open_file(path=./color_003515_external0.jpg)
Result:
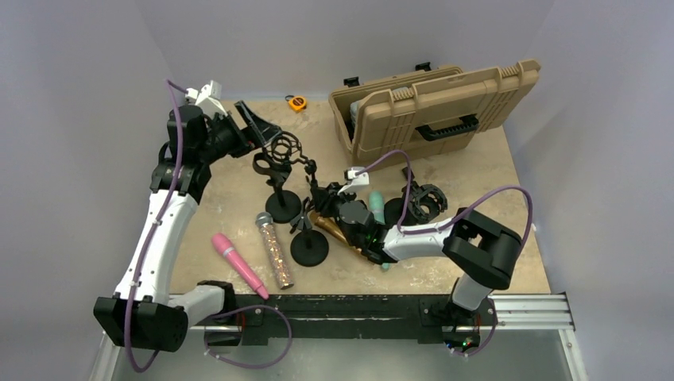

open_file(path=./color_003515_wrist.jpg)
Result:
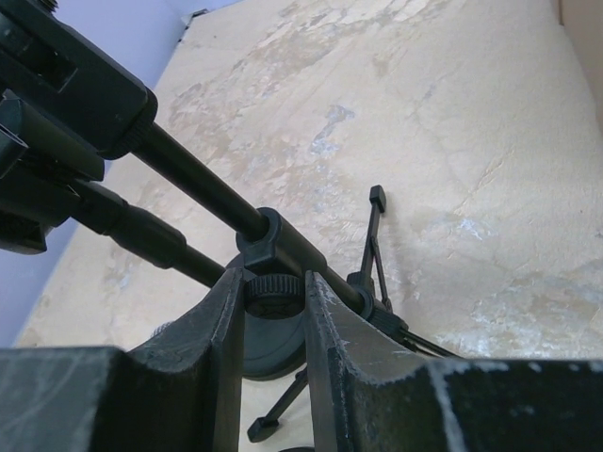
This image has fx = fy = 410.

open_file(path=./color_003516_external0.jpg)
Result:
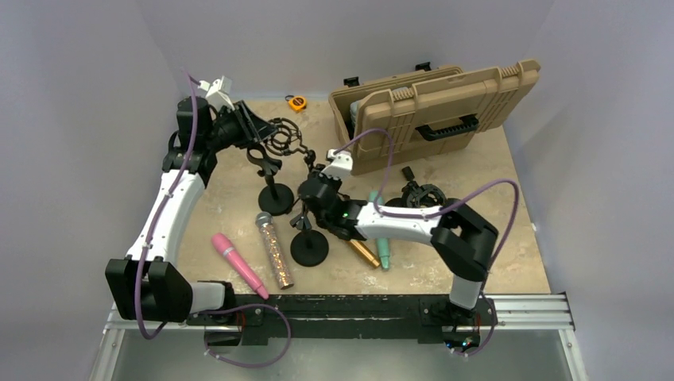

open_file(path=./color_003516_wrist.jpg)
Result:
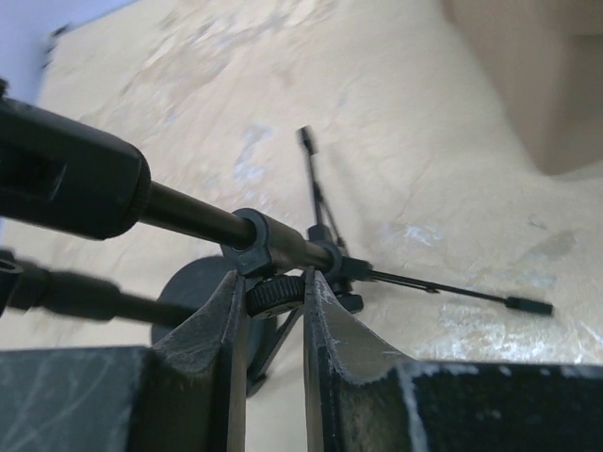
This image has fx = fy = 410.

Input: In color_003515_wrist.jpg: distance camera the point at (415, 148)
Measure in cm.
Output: Approx. 32.7 cm
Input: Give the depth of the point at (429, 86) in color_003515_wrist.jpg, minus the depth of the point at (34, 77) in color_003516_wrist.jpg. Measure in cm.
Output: -20.0 cm
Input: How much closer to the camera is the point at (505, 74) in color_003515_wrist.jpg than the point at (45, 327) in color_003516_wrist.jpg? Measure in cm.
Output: 7.0 cm
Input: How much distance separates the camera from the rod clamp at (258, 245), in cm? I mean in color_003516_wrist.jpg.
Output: Approx. 18.4 cm
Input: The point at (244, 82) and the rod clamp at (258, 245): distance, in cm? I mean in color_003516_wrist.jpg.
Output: Approx. 25.4 cm
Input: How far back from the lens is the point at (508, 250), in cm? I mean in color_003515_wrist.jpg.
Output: Approx. 25.7 cm
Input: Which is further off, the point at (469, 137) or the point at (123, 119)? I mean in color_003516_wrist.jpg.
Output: The point at (123, 119)
